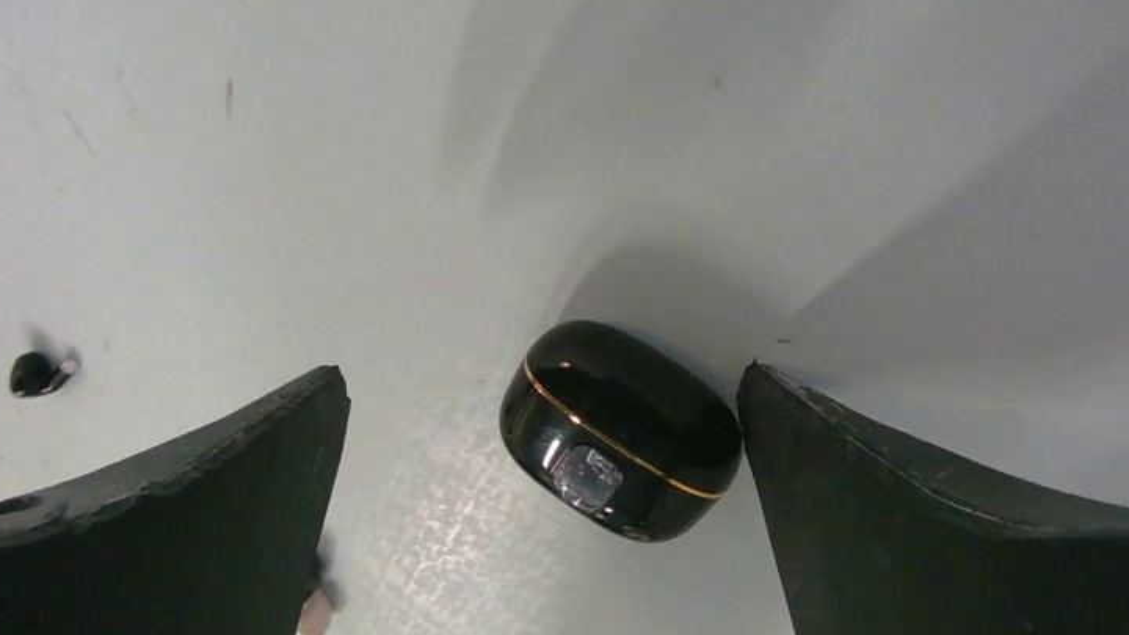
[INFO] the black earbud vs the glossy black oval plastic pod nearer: The glossy black oval plastic pod.
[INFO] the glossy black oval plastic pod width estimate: 2.0 in.
